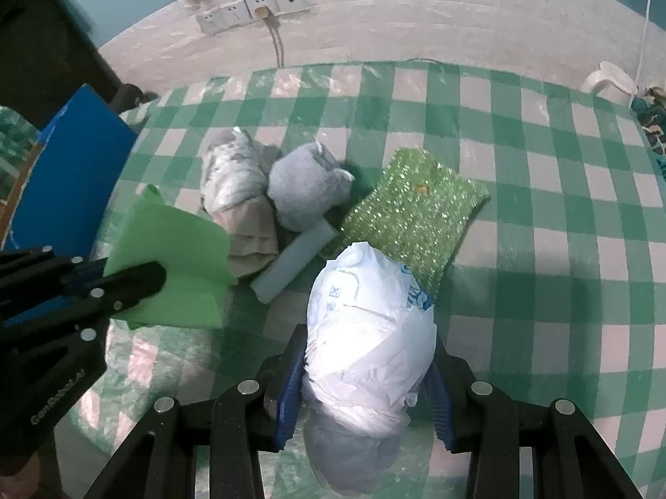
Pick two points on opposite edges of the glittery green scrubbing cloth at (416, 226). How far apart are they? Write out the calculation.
Physical size: about 7.1 cm
Opposite edges: (364, 198), (456, 247)
Size in the image = sqrt((456 - 364)^2 + (247 - 198)^2) = 104 px
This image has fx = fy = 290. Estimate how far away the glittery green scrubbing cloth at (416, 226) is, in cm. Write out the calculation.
Distance from the camera = focal length * physical size / size in the image = 290 * 7.1 / 104 = 19.8 cm
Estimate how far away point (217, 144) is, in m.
0.18
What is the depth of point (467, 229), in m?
0.20
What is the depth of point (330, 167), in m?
0.17
